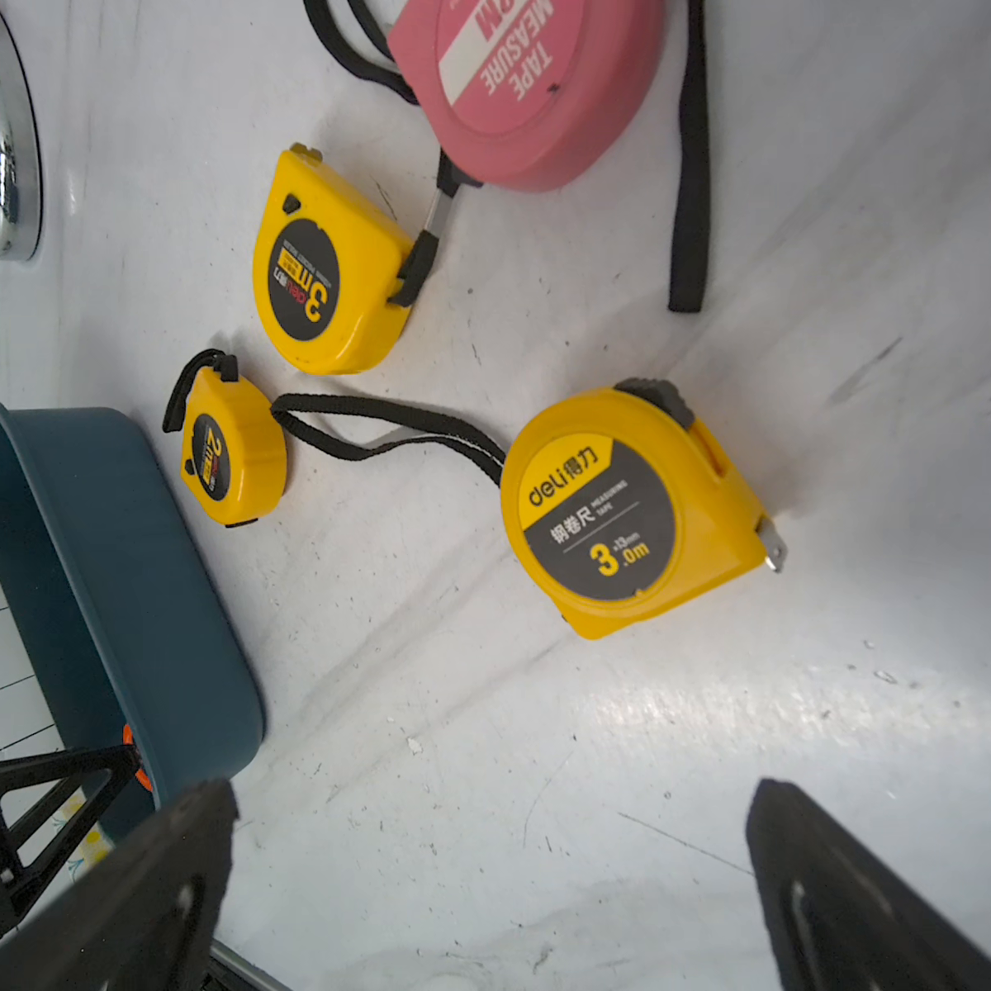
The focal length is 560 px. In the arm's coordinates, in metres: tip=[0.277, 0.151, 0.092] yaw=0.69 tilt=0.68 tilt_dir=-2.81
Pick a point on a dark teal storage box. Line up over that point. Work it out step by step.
Dark teal storage box: at (135, 655)
Going straight down, the gripper lands at: (666, 633)
Gap right in the image ≈ -0.245 m
Gap up in the image ≈ -0.066 m
Image right, in the arm's axes = (cos(yaw), sin(yaw)) = (cos(0.69), sin(0.69)) = (0.771, 0.637)
Image up, in the arm's axes = (-sin(yaw), cos(yaw)) = (-0.637, 0.771)
Move = gap right × image right + gap up × image up = -0.245 × (0.771, 0.637) + (-0.066) × (-0.637, 0.771) = (-0.147, -0.207) m
Goal = tip + move = (0.277, 0.151) + (-0.147, -0.207) = (0.130, -0.056) m
Distance to move = √((-0.147)² + (-0.207)²) = 0.254 m
Lined up to begin with (within 0.02 m)? 0.254 ≥ 0.02, so no
